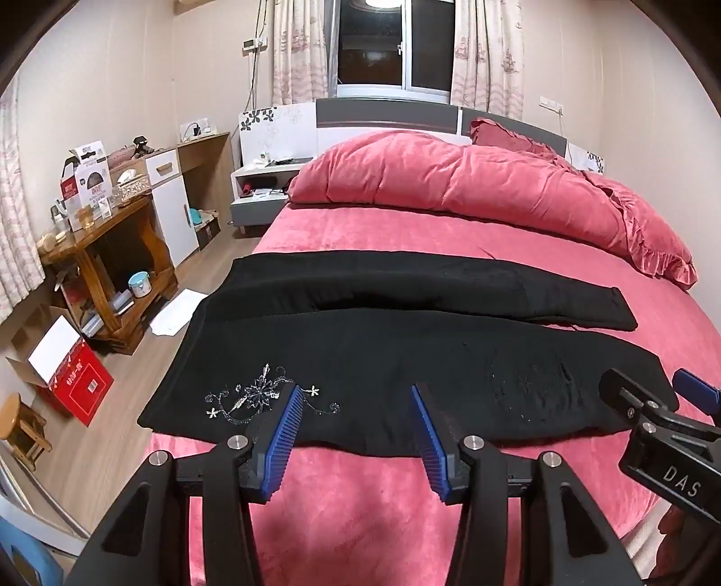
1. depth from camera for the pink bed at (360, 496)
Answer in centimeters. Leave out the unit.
21.0
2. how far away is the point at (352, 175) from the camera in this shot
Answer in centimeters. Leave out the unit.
65.9
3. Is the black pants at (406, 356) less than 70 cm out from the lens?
yes
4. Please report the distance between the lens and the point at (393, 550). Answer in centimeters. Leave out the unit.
16.9
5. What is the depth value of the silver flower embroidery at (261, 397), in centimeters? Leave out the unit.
27.7
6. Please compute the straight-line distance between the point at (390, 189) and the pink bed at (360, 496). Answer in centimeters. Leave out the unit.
67.9
